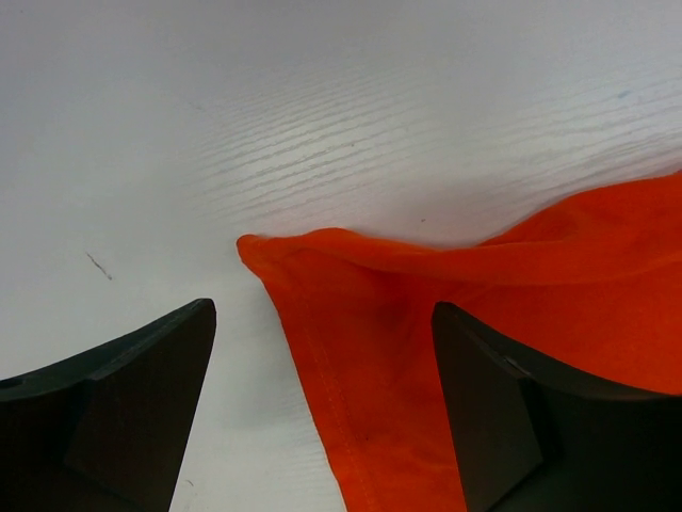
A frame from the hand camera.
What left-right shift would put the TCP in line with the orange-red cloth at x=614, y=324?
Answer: 11.6 cm to the right
